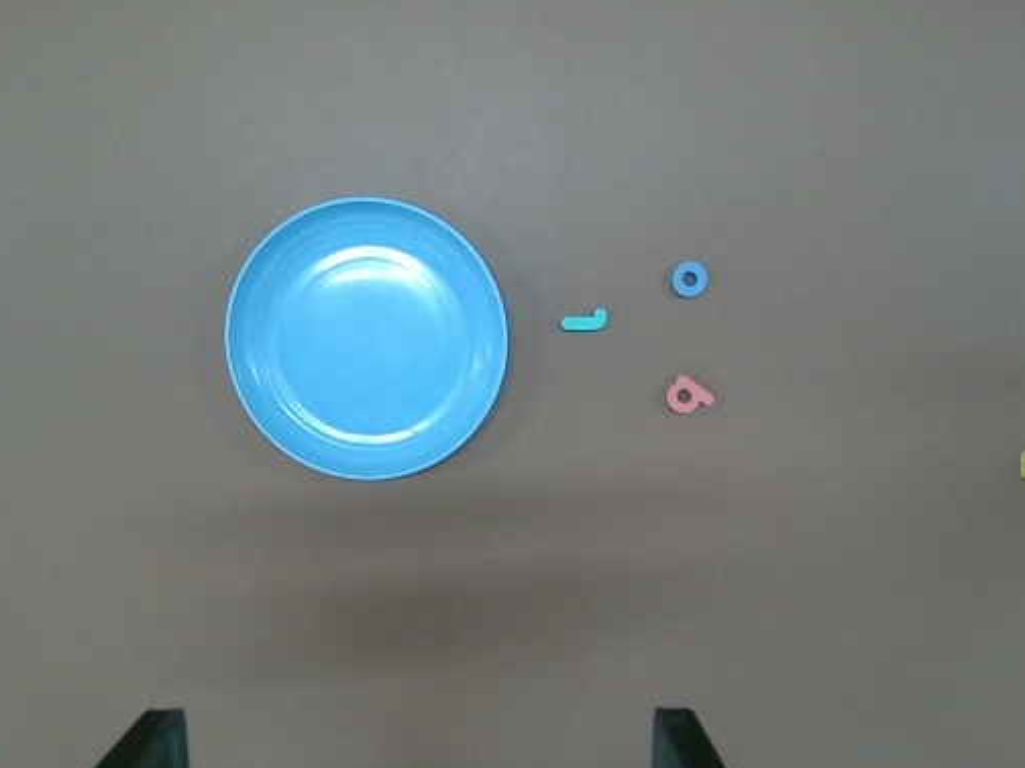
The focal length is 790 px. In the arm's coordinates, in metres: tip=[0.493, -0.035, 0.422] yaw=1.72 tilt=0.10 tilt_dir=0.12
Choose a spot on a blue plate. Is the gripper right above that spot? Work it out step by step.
Blue plate: pixel (365, 314)
Going straight down, the gripper lands at: (460, 403)
Error right in the picture ~ -0.067 m
Error up in the picture ~ 0.065 m
Picture right, in the arm's axes = (cos(yaw), sin(yaw)) = (cos(1.72), sin(1.72)) = (-0.149, 0.989)
Picture up, in the arm's axes = (-sin(yaw), cos(yaw)) = (-0.989, -0.149)
Move = error right * picture right + error up * picture up = -0.067 * (-0.149, 0.989) + 0.065 * (-0.989, -0.149) = (-0.054, -0.076) m
Goal = tip + move = (0.493, -0.035) + (-0.054, -0.076) = (0.439, -0.111) m
Distance to move = sqrt((-0.054)**2 + (-0.076)**2) = 0.093 m
Lined up (within 0.02 m)? 0.093 >= 0.02, so no
